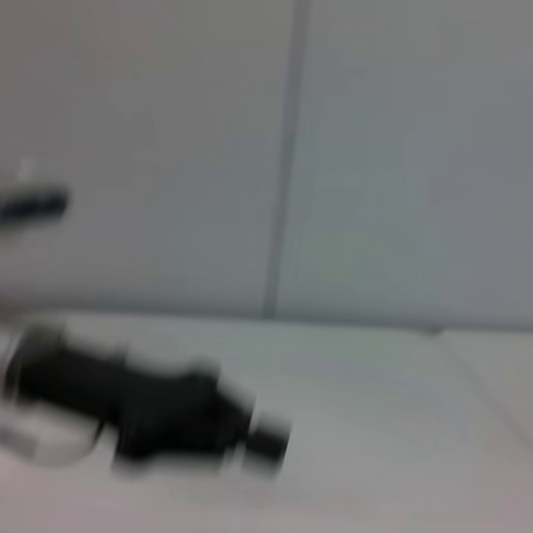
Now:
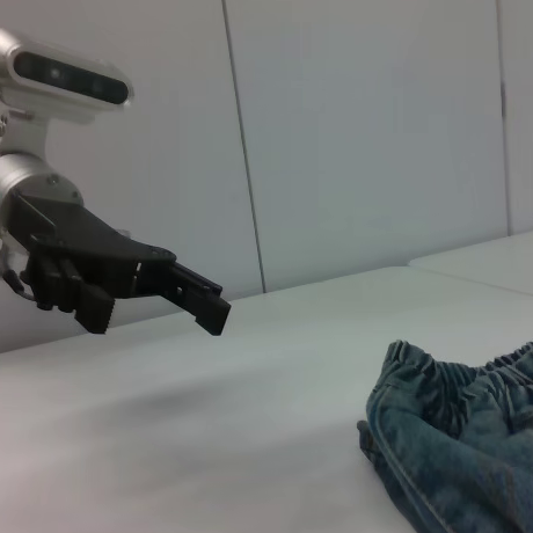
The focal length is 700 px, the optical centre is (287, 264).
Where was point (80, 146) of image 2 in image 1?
[114, 100]
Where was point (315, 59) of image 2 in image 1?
[420, 68]
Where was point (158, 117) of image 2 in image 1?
[210, 89]
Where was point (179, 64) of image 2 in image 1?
[251, 34]
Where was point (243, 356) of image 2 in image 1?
hidden
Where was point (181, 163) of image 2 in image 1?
[224, 147]
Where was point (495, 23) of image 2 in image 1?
out of view
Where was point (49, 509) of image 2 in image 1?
out of view
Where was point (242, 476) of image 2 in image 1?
out of view
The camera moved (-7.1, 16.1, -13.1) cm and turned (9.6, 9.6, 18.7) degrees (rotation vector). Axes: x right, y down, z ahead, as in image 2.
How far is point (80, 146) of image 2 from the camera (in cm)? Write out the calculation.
Match in image 1: (114, 100)
Lens distortion: small
With the camera's turn undone = (114, 100) rotated by (-9.6, -9.6, -18.7) degrees = (-38, 298)
Disparity in y = 298 - 146 = 152 px
Pixels from centre = 298 - 264 = 34 px
Depth = (focal length * move down - pixels from centre * move ahead) / disparity = (700 * 16.1 - 34 * (-13.1)) / 152 = (11270 - (-445.4)) / 152 = 11715.4 / 152 = 77.1 cm
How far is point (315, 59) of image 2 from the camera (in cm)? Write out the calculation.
Match in image 1: (420, 68)
Lens distortion: small
With the camera's turn undone = (420, 68) rotated by (-9.6, -9.6, -18.7) degrees = (253, 178)
Disparity in y = 178 - 59 = 119 px
Pixels from centre = 178 - 264 = -86 px
Depth = (focal length * move down - pixels from centre * move ahead) / disparity = (700 * 16.1 - (-86) * (-13.1)) / 119 = (11270 - 1126.6) / 119 = 10143.4 / 119 = 85.2 cm
